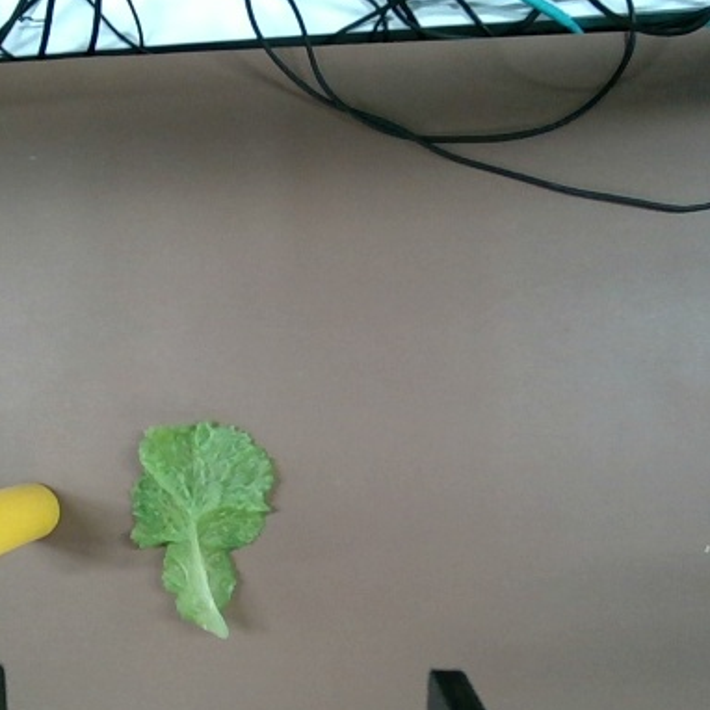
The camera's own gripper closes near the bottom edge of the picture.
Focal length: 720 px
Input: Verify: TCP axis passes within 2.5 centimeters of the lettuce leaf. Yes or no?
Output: No
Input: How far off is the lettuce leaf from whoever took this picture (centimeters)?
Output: 57.7 centimeters
